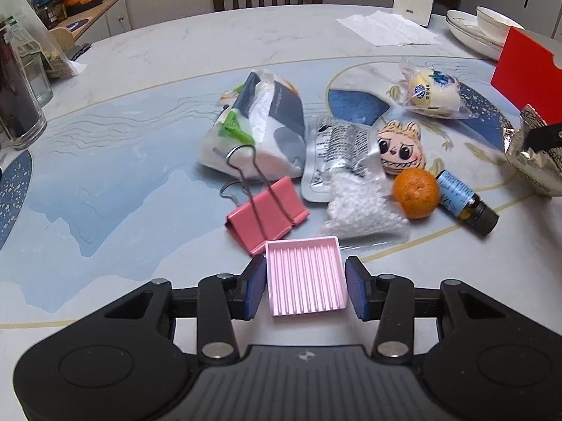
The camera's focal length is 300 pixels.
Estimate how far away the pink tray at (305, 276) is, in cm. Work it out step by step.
Real span ≈ 4.2 cm
Opposite edges: (302, 238), (309, 313)
Span in the image = √((309 - 302)² + (313 - 238)²) = 75 px
Distance from the camera = focal length · real span / span in the image = 300 · 4.2 / 75 = 16.8 cm
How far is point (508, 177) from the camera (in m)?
0.259
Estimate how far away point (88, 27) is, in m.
0.539
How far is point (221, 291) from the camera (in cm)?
9.3
